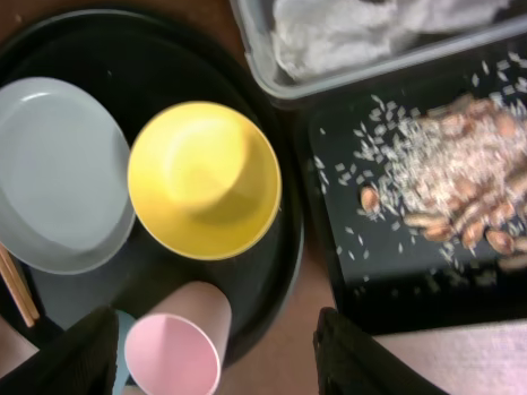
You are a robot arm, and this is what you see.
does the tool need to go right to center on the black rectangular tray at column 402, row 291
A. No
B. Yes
B. Yes

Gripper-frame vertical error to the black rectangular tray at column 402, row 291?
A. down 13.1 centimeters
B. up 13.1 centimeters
A. down 13.1 centimeters

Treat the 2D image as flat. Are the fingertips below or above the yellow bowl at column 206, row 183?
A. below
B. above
A. below

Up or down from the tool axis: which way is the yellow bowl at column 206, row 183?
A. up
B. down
B. down

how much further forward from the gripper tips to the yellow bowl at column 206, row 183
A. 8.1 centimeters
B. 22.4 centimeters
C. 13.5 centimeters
B. 22.4 centimeters

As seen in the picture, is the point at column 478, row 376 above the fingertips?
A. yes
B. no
B. no

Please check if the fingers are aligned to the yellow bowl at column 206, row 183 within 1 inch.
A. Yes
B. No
B. No

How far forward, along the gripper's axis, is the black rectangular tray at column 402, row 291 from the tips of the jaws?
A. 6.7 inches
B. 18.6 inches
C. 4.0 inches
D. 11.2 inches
A. 6.7 inches

